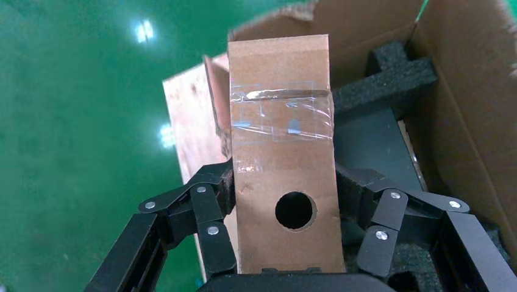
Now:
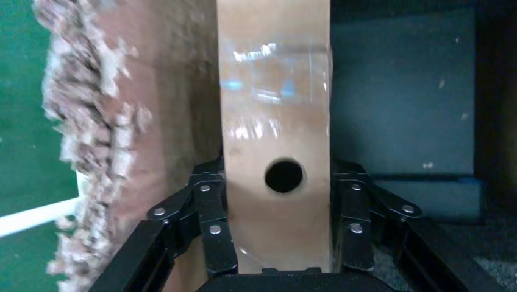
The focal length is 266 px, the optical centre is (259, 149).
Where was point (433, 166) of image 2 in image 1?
hidden
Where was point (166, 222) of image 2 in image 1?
on the gripper
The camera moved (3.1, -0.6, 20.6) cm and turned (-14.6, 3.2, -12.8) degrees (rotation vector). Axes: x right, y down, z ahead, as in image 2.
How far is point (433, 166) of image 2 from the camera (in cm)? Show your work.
In image 1: hidden, so can't triangulate
Depth: about 25.8 cm
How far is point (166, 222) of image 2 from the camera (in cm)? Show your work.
In image 1: it moves with the camera, so can't triangulate
Depth: about 10.2 cm
